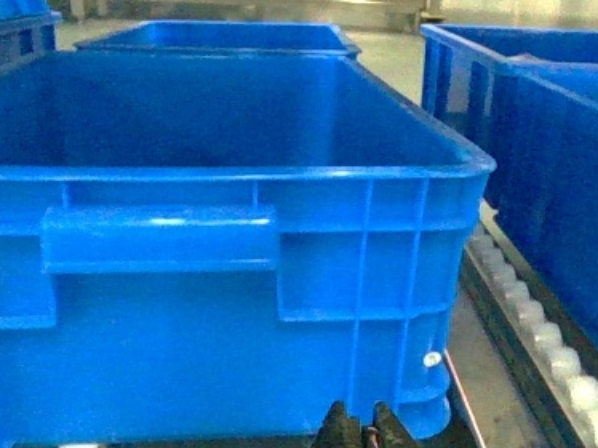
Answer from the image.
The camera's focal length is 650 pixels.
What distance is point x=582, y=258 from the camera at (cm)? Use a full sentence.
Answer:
The estimated depth of point x=582, y=258 from the camera is 49.4 centimeters.
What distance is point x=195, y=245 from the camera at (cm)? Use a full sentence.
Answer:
The estimated depth of point x=195, y=245 from the camera is 28.6 centimeters.
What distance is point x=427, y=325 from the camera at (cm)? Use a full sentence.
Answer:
The estimated depth of point x=427, y=325 from the camera is 33.7 centimeters.
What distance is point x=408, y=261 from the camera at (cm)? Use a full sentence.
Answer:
The estimated depth of point x=408, y=261 from the camera is 31.5 centimeters.
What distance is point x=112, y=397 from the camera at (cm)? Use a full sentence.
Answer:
The estimated depth of point x=112, y=397 from the camera is 33.5 centimeters.
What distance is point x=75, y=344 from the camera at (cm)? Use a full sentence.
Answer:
The estimated depth of point x=75, y=344 from the camera is 31.8 centimeters.
